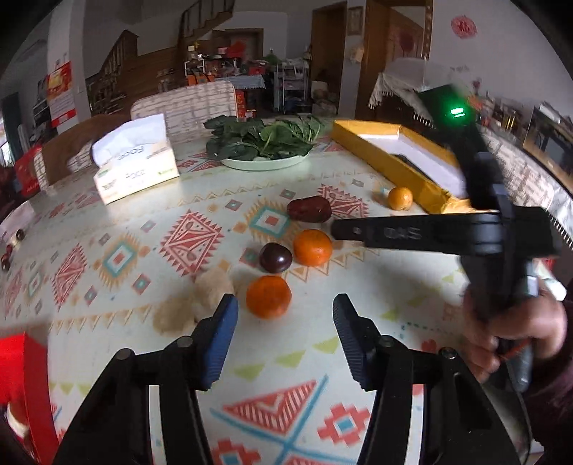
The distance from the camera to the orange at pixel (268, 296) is 149 mm.
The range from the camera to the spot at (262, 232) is 233 mm.
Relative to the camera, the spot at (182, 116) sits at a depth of 651 mm.
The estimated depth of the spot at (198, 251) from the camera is 210 mm.
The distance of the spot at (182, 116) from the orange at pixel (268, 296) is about 797 mm.
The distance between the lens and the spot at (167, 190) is 293 mm.
